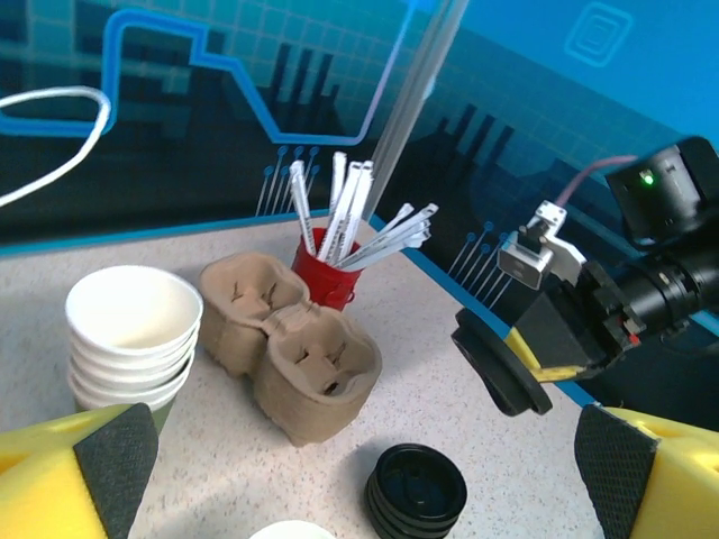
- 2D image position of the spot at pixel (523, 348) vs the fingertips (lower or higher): Higher
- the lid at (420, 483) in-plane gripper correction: Right 55 mm and down 312 mm
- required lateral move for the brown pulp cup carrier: Left
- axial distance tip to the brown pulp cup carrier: 302 mm
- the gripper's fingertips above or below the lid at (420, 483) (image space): Above
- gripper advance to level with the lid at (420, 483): 221 mm
